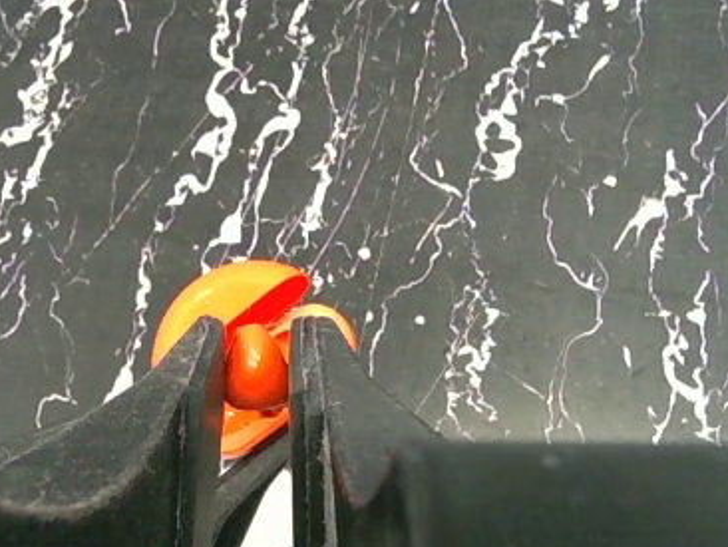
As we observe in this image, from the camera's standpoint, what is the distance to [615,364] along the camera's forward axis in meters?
0.392

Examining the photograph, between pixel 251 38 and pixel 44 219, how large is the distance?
175mm

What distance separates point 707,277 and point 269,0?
311 mm

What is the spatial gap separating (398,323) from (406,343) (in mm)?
11

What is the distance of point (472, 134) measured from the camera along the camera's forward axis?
44.7 centimetres

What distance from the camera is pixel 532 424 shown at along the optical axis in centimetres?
38.8

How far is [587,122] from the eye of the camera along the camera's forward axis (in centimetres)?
44.0

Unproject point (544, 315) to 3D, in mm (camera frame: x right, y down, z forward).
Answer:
(91, 21, 406)

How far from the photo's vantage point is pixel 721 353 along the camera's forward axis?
1.270ft

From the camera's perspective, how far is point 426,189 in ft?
1.443

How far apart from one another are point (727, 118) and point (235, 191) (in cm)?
27.3

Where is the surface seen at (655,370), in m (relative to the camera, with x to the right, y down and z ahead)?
(0.139, 0.046, 0.388)

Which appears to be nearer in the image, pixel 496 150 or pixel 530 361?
pixel 530 361

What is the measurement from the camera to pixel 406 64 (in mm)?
470

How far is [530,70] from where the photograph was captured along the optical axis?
45.6 cm

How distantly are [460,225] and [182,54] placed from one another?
219 mm

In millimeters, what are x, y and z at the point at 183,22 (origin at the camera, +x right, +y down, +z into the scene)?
(-120, -168, 510)

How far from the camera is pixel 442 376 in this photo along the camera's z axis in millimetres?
403

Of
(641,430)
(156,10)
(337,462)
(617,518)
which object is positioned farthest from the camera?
(156,10)

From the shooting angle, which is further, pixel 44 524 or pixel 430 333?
pixel 430 333

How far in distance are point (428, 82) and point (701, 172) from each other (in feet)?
0.513

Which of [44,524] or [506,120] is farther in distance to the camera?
[506,120]

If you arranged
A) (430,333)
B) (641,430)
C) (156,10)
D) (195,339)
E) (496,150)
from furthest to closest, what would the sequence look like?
(156,10)
(496,150)
(430,333)
(641,430)
(195,339)
